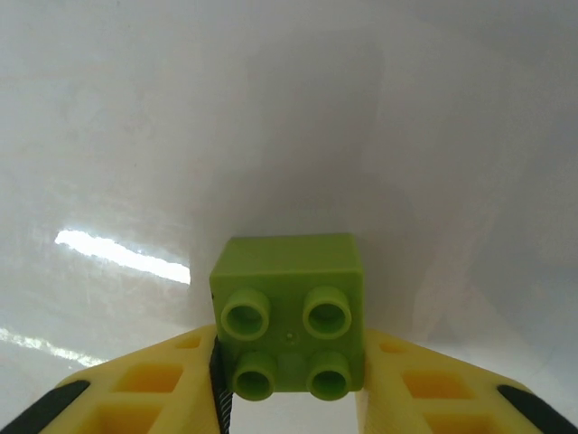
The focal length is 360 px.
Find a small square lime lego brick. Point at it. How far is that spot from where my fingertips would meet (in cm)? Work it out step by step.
Where the fingertips would meet: at (292, 344), depth ≈ 9.4 cm
Small square lime lego brick: at (287, 293), depth ≈ 7.2 cm
Ahead = object depth - fingertip depth = 7.2 - 9.4 = -2.2 cm
Right of the fingertips ≈ -0.1 cm
Down from the fingertips ≈ -1.8 cm
Total distance = sqrt(ahead^2 + right^2 + down^2) = sqrt((-2.2)^2 + (-0.1)^2 + (-1.8)^2) = 2.8 cm
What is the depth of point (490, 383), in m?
0.064
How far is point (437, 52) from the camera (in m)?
0.073
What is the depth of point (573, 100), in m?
0.075
